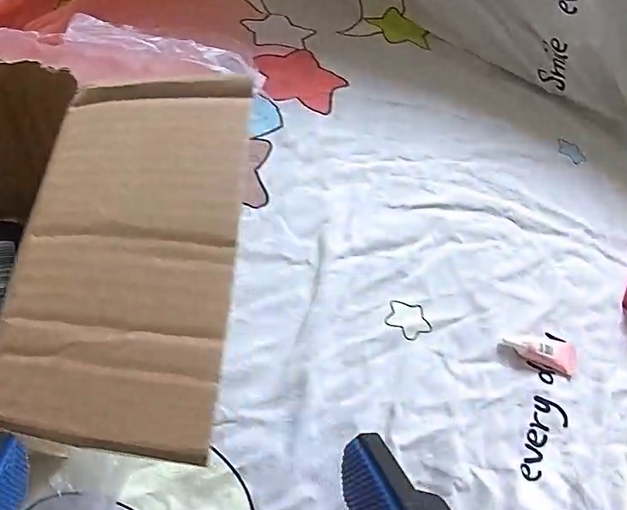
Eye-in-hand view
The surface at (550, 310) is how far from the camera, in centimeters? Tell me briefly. The surface at (550, 310) has a depth from the camera of 39.1 centimeters.
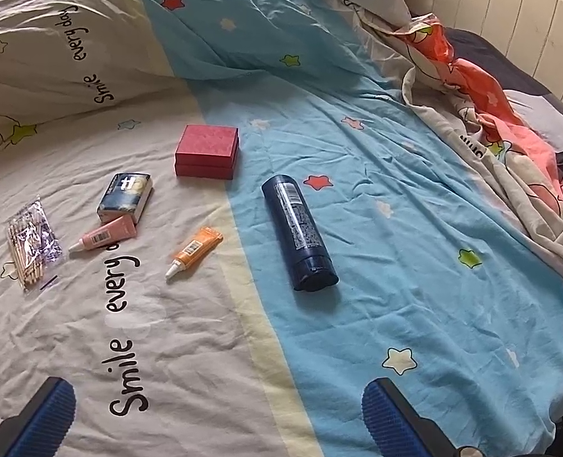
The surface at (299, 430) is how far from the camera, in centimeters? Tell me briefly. The surface at (299, 430) has a depth from the camera of 23.5 centimeters.
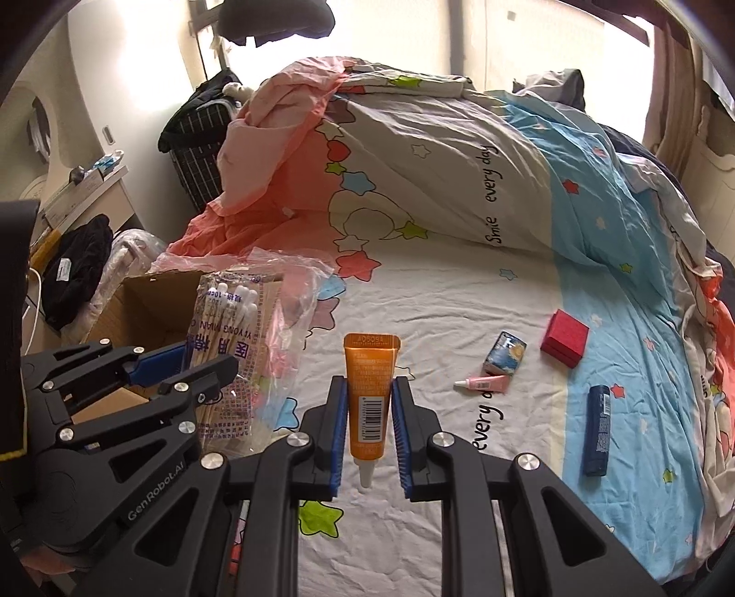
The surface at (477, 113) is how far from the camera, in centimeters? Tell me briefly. The surface at (477, 113) has a depth from the camera of 44.1 centimeters.
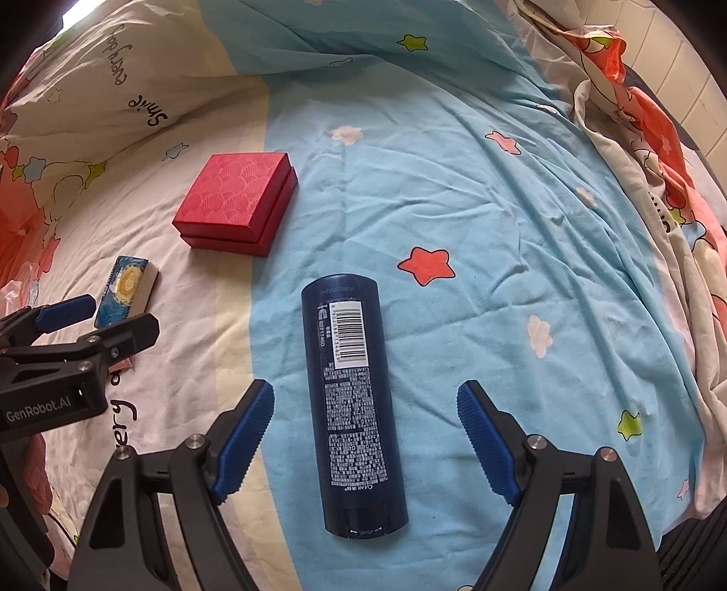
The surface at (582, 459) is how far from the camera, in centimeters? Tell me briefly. The surface at (582, 459) has a depth from the camera of 6.1 centimeters.
